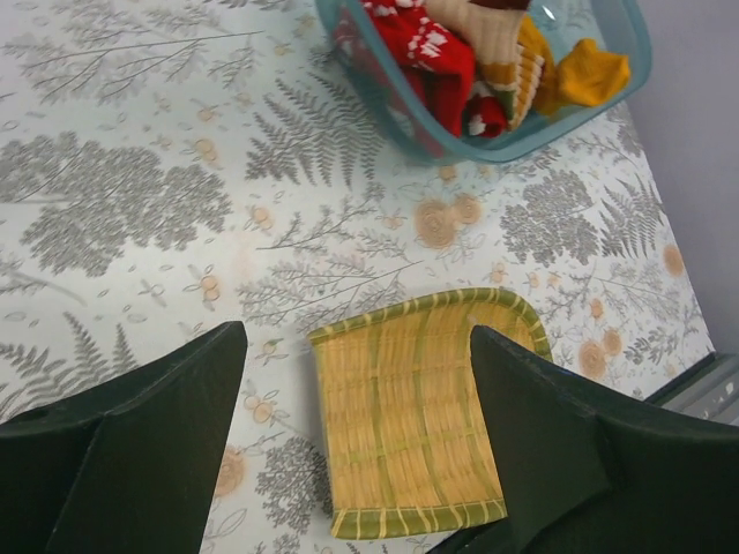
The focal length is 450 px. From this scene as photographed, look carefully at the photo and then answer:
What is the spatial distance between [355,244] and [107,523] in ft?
0.95

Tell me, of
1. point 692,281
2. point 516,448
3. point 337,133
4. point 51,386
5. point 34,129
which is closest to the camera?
point 516,448

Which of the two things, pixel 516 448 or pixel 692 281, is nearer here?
pixel 516 448

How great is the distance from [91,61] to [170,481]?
298mm

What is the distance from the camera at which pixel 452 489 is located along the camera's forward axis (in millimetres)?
323

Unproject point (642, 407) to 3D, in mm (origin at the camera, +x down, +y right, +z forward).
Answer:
(23, 50, 80)

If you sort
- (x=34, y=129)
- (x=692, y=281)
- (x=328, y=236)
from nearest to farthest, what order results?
1. (x=34, y=129)
2. (x=328, y=236)
3. (x=692, y=281)

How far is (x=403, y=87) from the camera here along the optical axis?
11.86 inches

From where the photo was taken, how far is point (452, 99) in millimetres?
329

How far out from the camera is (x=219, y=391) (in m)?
0.13

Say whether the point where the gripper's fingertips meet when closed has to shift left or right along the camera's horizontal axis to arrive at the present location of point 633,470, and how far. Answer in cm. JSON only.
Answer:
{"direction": "right", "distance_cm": 3.7}

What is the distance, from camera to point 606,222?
0.51 meters

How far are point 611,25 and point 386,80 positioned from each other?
13.40 inches

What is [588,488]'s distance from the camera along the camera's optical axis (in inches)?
2.76

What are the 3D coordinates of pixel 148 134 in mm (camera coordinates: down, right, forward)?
(-96, -139, 295)

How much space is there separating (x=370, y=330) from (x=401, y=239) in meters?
0.10

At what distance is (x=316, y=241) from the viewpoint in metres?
0.34

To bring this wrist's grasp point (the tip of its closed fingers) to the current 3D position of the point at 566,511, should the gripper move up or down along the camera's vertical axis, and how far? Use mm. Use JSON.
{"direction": "down", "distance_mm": 22}

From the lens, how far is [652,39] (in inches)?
22.49

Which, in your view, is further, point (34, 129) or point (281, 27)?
point (281, 27)

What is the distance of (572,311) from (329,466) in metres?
0.30

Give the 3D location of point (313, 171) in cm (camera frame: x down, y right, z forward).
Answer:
(-8.4, -3.6, 34.7)

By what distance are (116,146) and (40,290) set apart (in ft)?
0.33

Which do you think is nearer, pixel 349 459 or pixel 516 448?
pixel 516 448

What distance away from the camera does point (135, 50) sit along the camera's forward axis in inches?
11.88

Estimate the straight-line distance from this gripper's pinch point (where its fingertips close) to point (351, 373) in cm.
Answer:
15.8

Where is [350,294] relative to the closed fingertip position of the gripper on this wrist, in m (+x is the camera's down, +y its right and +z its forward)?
(-0.008, -0.006, 0.191)
